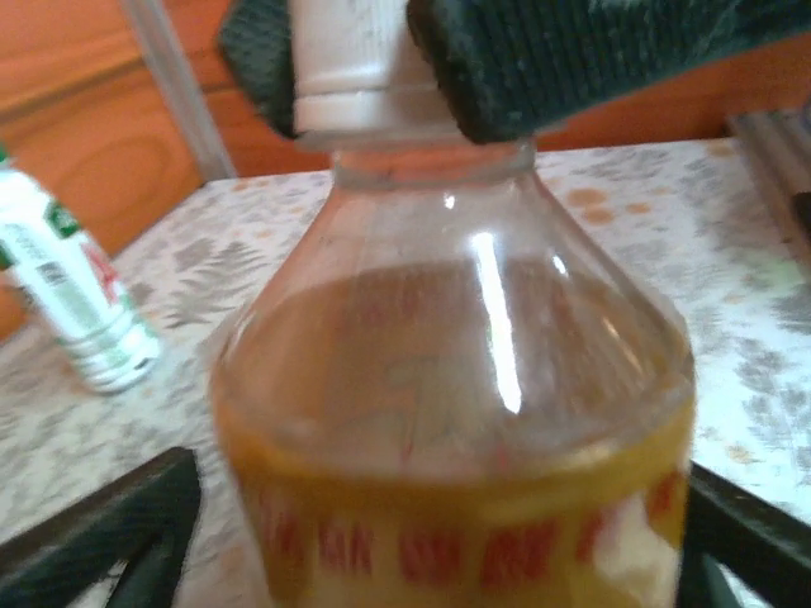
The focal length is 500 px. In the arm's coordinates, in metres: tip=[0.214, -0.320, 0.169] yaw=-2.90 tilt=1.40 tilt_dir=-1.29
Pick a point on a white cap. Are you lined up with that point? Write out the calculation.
White cap: pixel (364, 79)
Where the gripper would land if lowered vertically: (415, 473)
Offset right in the picture ≈ 0.011 m (measured in the arm's xy plane; from this camera angle, the point appears left of the landing spot)
Offset up in the picture ≈ -0.003 m
Picture right, in the arm's axes = (cos(yaw), sin(yaw)) = (cos(-2.90), sin(-2.90)) = (-0.971, -0.239)
Picture up, in the arm's axes = (-sin(yaw), cos(yaw)) = (0.239, -0.971)
Move = offset right × picture right + offset up × picture up = 0.011 × (-0.971, -0.239) + (-0.003) × (0.239, -0.971) = (-0.011, 0.000) m
Target = tip + move = (0.214, -0.320) + (-0.011, 0.000) = (0.203, -0.320) m
Length of the move = √((-0.011)² + 0.000²) = 0.011 m
Lined up (within 0.02 m)? 0.011 < 0.02, so yes
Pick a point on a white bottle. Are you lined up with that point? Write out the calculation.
White bottle: pixel (63, 278)
Where the gripper would land if lowered vertically: (415, 473)
Offset right in the picture ≈ -0.262 m
Offset up in the picture ≈ 0.227 m
Picture right, in the arm's axes = (cos(yaw), sin(yaw)) = (cos(-2.90), sin(-2.90)) = (-0.971, -0.239)
Picture up, in the arm's axes = (-sin(yaw), cos(yaw)) = (0.239, -0.971)
Move = offset right × picture right + offset up × picture up = -0.262 × (-0.971, -0.239) + 0.227 × (0.239, -0.971) = (0.309, -0.158) m
Target = tip + move = (0.214, -0.320) + (0.309, -0.158) = (0.523, -0.478) m
Length of the move = √(0.309² + (-0.158)²) = 0.347 m
Lined up (within 0.02 m)? 0.347 ≥ 0.02, so no
